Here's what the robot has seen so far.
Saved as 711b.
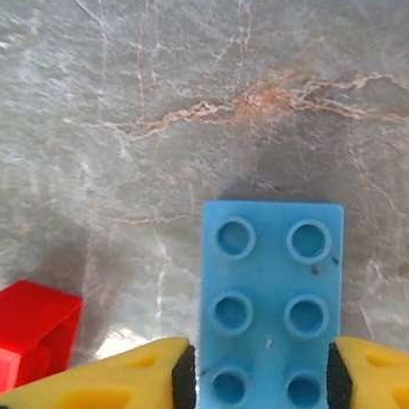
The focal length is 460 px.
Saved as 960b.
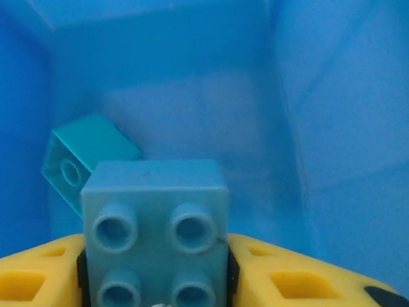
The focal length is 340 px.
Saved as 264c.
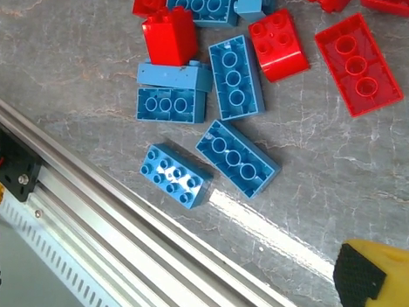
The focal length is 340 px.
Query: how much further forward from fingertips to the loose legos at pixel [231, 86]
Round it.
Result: Around 8 in.
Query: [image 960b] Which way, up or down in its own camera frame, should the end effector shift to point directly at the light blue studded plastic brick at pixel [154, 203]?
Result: Up.
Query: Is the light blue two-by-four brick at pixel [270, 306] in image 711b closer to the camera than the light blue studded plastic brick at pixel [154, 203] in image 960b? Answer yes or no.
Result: No.
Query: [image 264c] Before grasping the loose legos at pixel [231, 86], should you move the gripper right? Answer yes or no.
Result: Yes.
